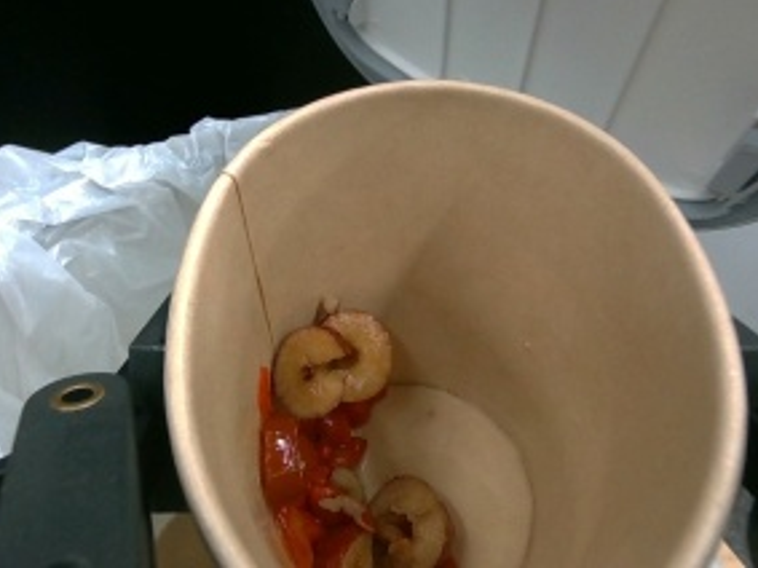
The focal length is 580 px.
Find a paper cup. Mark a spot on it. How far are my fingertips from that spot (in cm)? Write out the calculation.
Where the fingertips would meet: at (416, 280), depth ≈ 11.2 cm
Paper cup: at (448, 328), depth ≈ 14.1 cm
Ahead = object depth - fingertip depth = 14.1 - 11.2 = 2.9 cm
Right of the fingertips ≈ 1.0 cm
Down from the fingertips ≈ 1.3 cm
Total distance = √(ahead² + right² + down²) = √(2.9² + 1.0² + 1.3²) = 3.3 cm
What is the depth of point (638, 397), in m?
0.09
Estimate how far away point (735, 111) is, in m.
0.16
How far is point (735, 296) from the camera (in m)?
1.42
